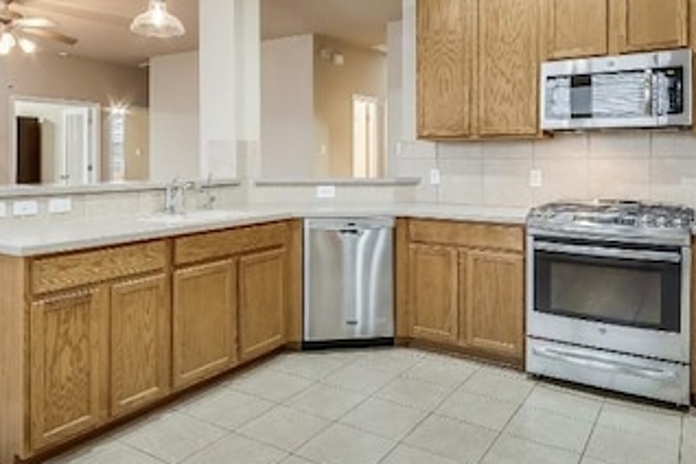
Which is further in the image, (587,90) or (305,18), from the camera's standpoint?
(305,18)

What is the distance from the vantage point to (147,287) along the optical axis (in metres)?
2.77

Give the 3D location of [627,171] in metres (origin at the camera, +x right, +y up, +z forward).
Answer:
(1.65, 0.37, 3.53)

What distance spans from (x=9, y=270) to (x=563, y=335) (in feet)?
8.90

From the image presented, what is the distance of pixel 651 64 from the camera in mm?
3104

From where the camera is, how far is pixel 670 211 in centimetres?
321

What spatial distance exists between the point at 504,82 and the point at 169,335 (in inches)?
96.1

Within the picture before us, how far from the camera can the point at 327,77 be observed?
714cm

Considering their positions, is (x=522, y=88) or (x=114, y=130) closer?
(x=522, y=88)

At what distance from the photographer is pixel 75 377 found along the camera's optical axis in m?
2.49

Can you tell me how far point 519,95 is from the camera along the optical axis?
11.7ft

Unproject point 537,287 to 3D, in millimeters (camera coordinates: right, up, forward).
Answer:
(1044, -291, 3363)

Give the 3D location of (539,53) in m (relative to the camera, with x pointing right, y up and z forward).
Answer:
(1.14, 1.08, 3.47)

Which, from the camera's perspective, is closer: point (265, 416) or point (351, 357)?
point (265, 416)

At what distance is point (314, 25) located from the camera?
6.37 meters

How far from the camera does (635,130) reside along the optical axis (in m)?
3.47

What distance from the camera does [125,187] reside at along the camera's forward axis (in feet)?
10.8

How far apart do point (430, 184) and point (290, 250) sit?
118cm

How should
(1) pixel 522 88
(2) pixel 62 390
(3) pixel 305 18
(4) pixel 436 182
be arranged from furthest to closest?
(3) pixel 305 18, (4) pixel 436 182, (1) pixel 522 88, (2) pixel 62 390

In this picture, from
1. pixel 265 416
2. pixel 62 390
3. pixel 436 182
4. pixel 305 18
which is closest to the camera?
pixel 62 390

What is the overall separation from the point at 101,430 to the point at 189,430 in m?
0.38

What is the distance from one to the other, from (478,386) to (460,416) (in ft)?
1.42

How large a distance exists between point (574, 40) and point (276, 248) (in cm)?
215
